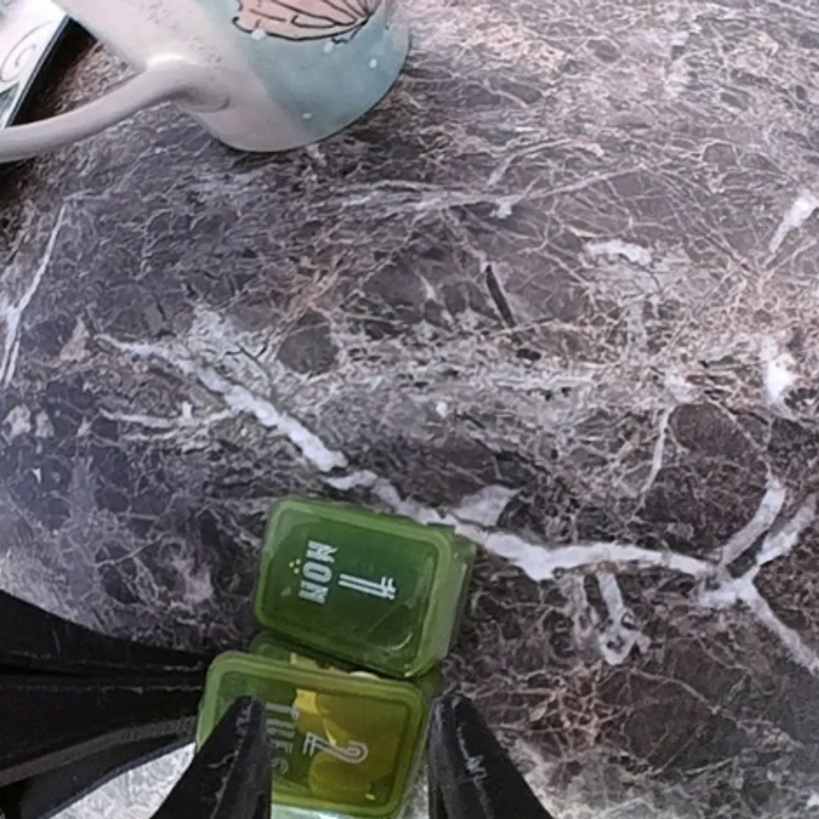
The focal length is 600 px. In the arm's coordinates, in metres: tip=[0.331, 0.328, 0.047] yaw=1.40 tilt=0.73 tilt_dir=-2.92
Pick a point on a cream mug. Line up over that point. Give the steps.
Cream mug: at (272, 74)
Going straight down, the gripper lands at: (359, 715)
Gap right in the image ≈ -0.020 m
Gap up in the image ≈ 0.143 m
Image right, in the arm's axes = (cos(yaw), sin(yaw)) = (cos(1.40), sin(1.40)) = (0.170, 0.985)
Image up, in the arm's axes = (-sin(yaw), cos(yaw)) = (-0.985, 0.170)
Move = gap right × image right + gap up × image up = -0.020 × (0.170, 0.985) + 0.143 × (-0.985, 0.170) = (-0.144, 0.005) m
Target = tip + move = (0.331, 0.328) + (-0.144, 0.005) = (0.187, 0.333) m
Length of the move = √((-0.144)² + 0.005²) = 0.144 m
Lined up already (within 0.02 m)? 0.144 ≥ 0.02, so no
